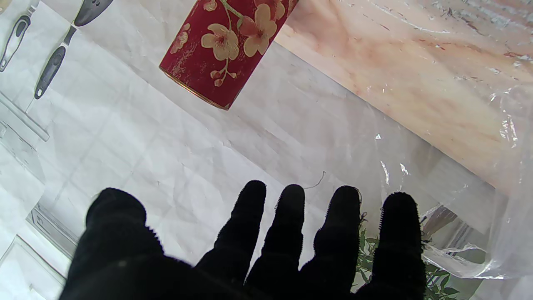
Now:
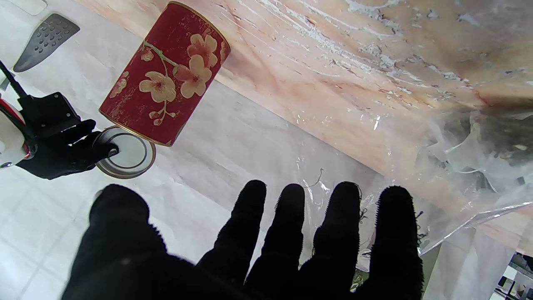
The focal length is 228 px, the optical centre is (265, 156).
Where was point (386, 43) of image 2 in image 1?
out of view
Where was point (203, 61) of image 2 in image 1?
[270, 12]
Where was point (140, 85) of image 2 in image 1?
[202, 40]
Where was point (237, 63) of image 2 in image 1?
[302, 16]
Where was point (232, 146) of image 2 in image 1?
[283, 113]
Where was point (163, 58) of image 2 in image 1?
[227, 8]
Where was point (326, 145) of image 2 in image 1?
[389, 118]
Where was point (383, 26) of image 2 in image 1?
out of view
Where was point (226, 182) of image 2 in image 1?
[274, 150]
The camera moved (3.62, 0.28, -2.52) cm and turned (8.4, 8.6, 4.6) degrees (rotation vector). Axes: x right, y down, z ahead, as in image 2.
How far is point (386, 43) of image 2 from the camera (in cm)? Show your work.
Same point in image 1: out of view, so can't triangulate
Estimated depth ~ 17.6 cm
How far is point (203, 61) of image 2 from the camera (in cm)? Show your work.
Same point in image 1: (270, 12)
Lens distortion: small
Without the rotation = (270, 12) rotated by (-8.4, -8.6, -4.6) degrees = (227, 55)
Shift in x = 227 - 203 = 24 px
Pixels from centre = 227 - 265 = -38 px
Depth = (focal length * move right - pixels from centre * move ahead) / shift = (228 * 3.62 - (-38) * (-2.52)) / 24 = (825.36 - 95.76) / 24 = 729.6 / 24 = 30.4 cm
